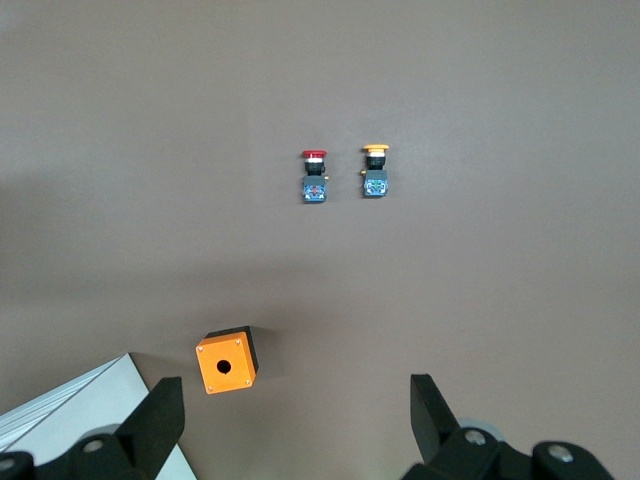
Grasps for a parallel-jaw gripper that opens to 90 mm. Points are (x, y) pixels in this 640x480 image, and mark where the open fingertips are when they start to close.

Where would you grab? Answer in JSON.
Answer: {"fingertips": [[299, 177], [331, 177]]}

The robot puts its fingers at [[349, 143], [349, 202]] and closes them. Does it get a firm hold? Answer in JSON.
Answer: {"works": false, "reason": "misses"}

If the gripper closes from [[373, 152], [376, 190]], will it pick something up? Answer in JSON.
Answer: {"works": false, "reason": "too_narrow"}

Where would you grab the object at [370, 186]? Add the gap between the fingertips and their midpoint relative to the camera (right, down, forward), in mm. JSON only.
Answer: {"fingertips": [[357, 171], [391, 172]], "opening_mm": 53, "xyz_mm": [81, -109, 601]}

